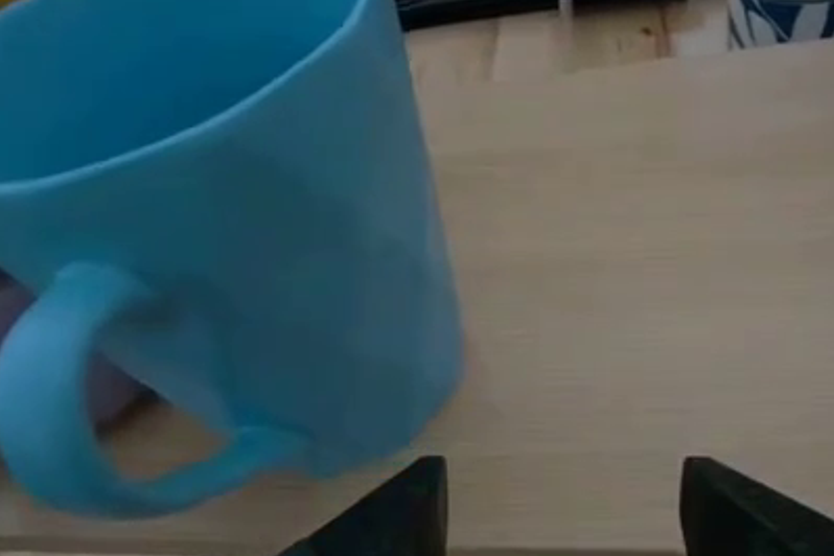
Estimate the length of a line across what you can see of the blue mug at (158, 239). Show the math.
Real size ≈ 7.5 cm
Opposite edges: (9, 273), (432, 179)
Size in pixels = √((432 - 9)² + (273 - 179)²) = 433 px
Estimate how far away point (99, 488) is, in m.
0.100
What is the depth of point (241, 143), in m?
0.096
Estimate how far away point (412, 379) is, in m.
0.160
